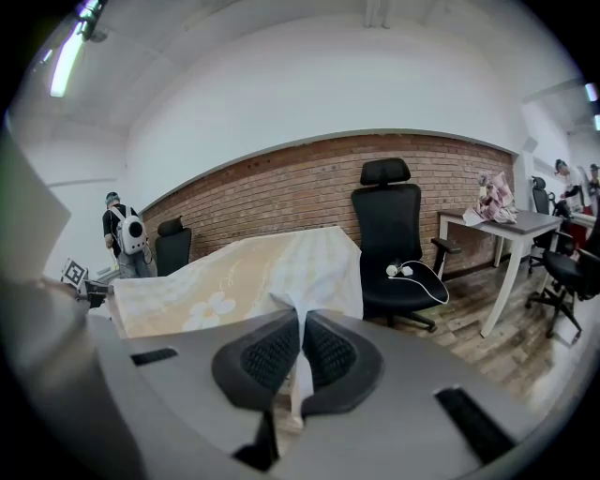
> Say how much deeper pixel column 364, row 220 sits than pixel column 394, row 285. Tell me briefly.
Around 32.0 cm, I think.
> Say how much deeper pixel column 352, row 217 sits than pixel column 377, row 225. Tell me briefly.
Around 15.4 cm, I think.
> Say how much deeper pixel column 425, row 240 sits than pixel column 252, row 114. Tell me briefly.
Around 18.0 cm, I think.
